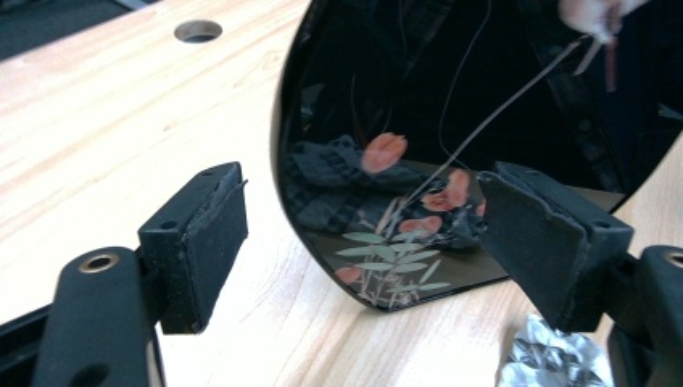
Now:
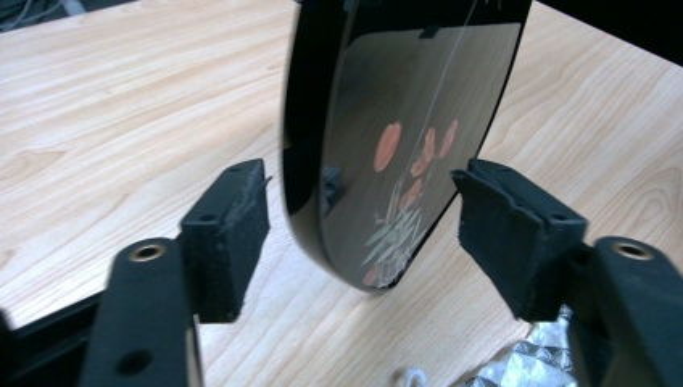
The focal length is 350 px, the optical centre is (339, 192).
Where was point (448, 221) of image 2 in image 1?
hidden
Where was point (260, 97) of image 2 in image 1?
[159, 169]
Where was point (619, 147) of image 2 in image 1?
hidden
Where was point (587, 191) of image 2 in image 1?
hidden
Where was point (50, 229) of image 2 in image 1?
out of view
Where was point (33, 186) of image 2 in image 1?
out of view
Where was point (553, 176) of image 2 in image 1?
hidden
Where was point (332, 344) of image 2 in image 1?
out of view
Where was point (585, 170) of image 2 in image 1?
hidden
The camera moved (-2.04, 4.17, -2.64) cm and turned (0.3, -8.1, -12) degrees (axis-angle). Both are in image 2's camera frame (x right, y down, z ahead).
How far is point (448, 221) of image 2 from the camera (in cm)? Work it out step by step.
In image 1: hidden, so can't triangulate
Depth ≈ 23.2 cm
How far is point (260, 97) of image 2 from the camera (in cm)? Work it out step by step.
In image 1: (159, 169)
Lens distortion: small
Without the rotation = (159, 169) rotated by (-0.3, 8.1, 12) degrees = (225, 142)
Parallax in y = 142 − 97 = 45 px
Pixels from centre = 142 − 192 = -50 px
Depth = (focal length × move down − pixels from centre × move ahead) ÷ parallax = (350 × 4.17 − (-50) × (-2.64)) ÷ 45 = (1459.5 − 132) ÷ 45 = 1327.5 ÷ 45 = 29.5 cm
